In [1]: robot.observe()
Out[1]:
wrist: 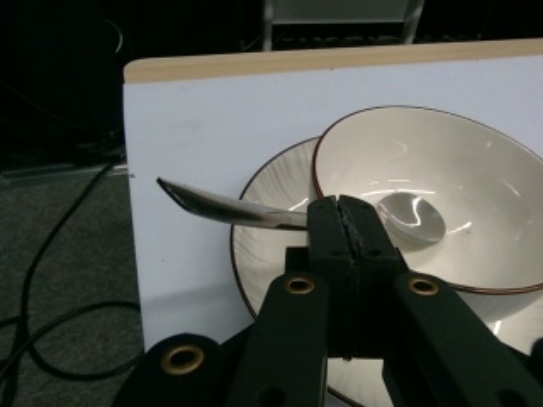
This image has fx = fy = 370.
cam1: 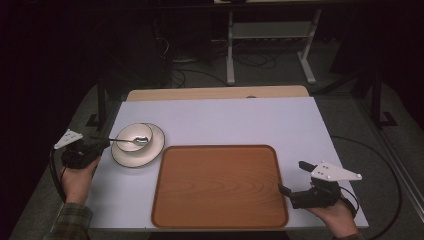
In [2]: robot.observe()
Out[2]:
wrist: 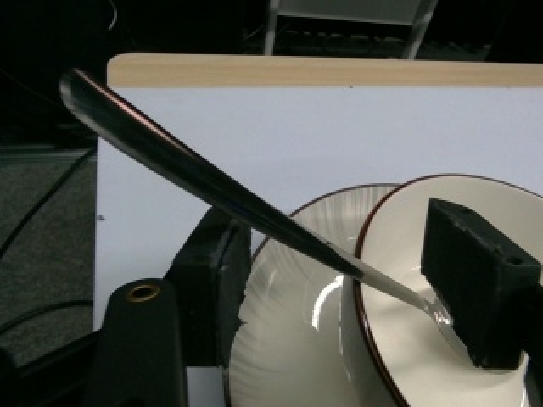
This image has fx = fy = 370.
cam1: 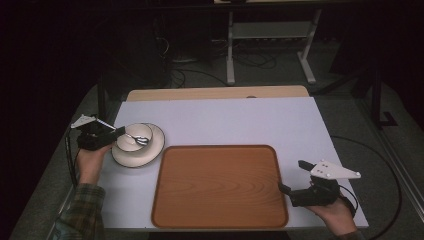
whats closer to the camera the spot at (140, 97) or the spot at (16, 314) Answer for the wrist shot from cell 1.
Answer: spot at (140, 97)
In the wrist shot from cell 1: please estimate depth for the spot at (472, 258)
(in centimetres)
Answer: 18.5
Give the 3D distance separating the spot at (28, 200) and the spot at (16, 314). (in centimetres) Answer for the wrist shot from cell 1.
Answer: 37.7
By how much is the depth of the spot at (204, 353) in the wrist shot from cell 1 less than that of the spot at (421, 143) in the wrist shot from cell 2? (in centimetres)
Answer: 22.8
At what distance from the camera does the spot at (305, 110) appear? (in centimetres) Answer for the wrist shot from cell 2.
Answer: 29.3
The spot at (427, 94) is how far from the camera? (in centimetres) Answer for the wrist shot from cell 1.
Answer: 36.0
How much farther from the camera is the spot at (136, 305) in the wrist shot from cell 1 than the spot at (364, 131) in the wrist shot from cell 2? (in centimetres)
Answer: 62.6
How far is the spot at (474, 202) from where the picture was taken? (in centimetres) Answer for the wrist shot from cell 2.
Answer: 14.6
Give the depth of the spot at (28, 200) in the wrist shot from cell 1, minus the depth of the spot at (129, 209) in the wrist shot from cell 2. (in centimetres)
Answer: 92.7
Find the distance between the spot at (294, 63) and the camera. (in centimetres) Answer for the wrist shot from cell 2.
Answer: 38.6
